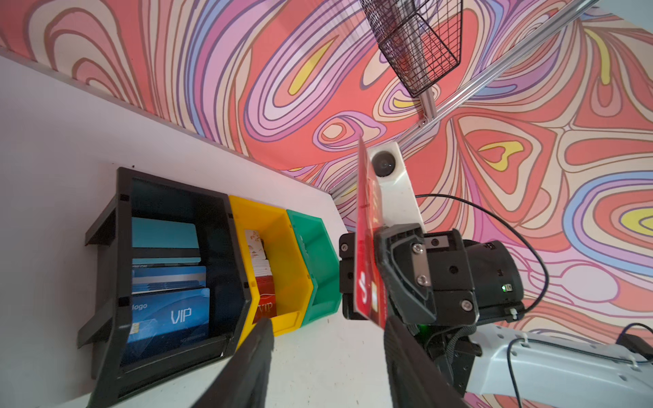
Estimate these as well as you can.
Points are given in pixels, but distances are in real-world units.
distance from point (109, 224) to point (579, 221) is roughly 91 centimeters
Between point (472, 57) and point (127, 256), the more distant from the lens is point (472, 57).
Point (496, 93) appears at a camera distance of 73 centimeters.
Point (579, 221) sits 57 centimeters from the camera.
In camera coordinates, point (180, 394) has a depth of 23 centimeters.
Measured from the camera, point (227, 88) is 45 centimeters away.
The distance of point (127, 256) from point (472, 57) is about 88 centimeters.
Point (109, 224) has a depth from the camera of 22 centimeters.
